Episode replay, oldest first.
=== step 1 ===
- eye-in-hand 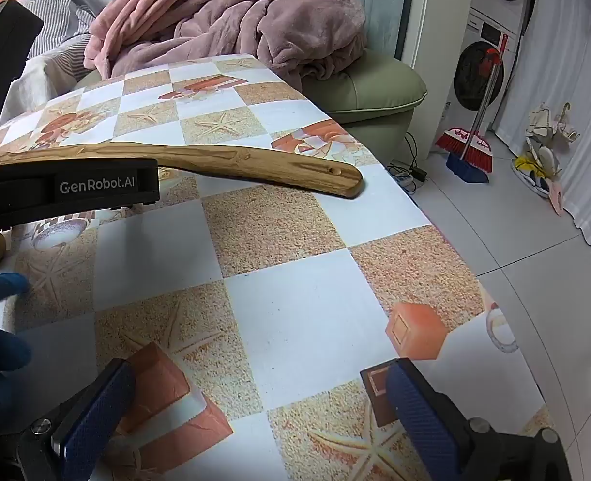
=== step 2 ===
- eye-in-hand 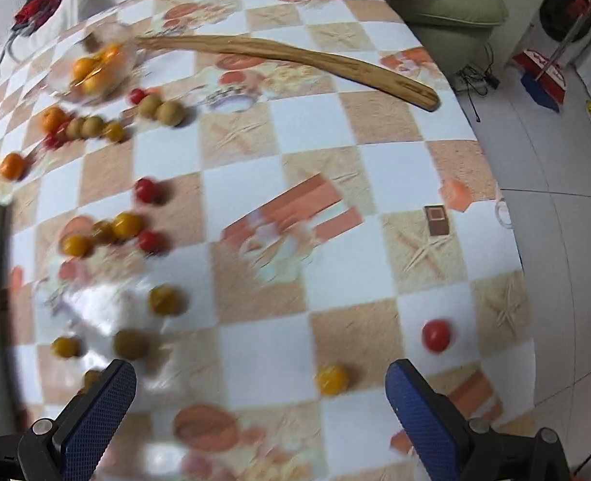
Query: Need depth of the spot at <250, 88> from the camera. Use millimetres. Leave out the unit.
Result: 263
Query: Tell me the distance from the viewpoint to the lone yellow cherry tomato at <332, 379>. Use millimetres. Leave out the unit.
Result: 177
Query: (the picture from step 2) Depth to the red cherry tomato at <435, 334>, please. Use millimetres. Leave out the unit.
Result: 182
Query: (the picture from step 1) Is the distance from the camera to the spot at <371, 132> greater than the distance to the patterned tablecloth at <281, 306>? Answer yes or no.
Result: yes
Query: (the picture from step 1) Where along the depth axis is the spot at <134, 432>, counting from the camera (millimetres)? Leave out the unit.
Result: 83
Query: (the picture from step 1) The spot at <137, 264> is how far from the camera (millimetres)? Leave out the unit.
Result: 137
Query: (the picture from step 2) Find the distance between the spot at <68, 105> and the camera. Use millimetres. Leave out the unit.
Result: 274
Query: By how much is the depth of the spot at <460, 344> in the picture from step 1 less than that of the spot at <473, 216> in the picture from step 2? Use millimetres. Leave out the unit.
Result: 103
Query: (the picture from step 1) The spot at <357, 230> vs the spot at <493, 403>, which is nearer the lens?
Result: spot at <493, 403>
